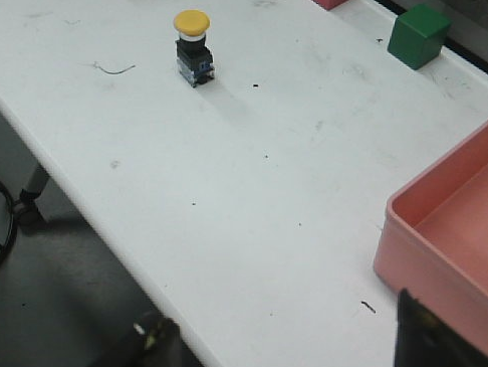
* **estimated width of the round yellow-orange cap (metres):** 0.036
